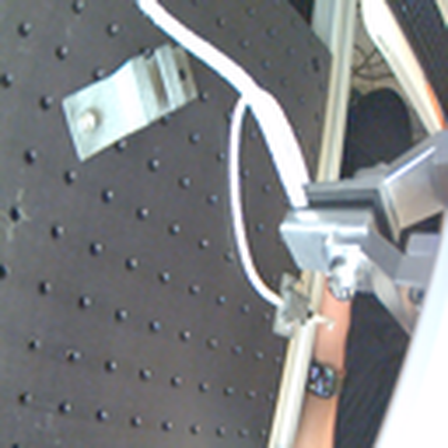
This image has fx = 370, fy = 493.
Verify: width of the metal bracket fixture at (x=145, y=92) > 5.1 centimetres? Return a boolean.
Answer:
false
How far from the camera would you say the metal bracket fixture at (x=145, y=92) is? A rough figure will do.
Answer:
20 centimetres
